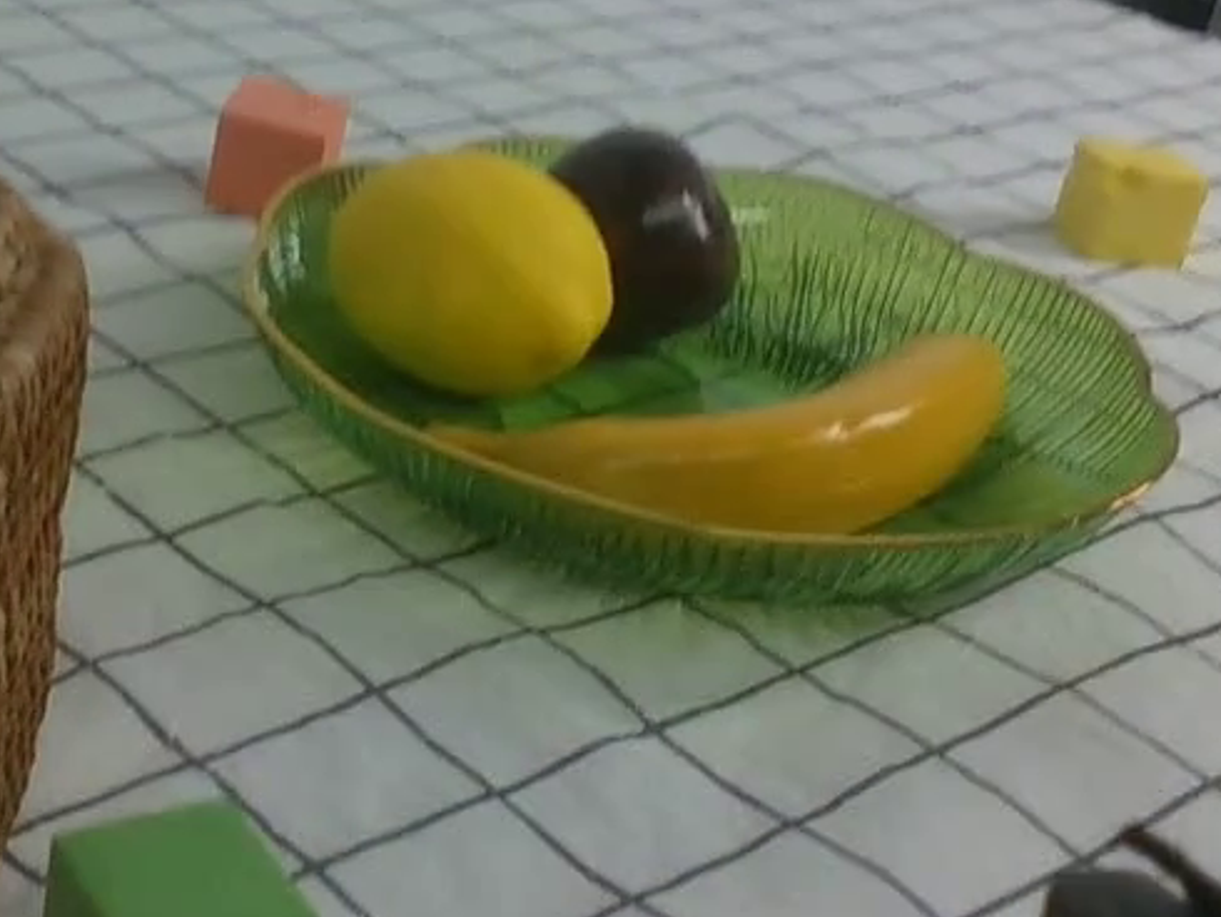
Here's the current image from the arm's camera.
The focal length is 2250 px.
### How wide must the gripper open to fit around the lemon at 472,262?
7.6 cm

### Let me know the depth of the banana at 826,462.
56.7 cm

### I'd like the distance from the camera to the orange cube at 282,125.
73.6 cm

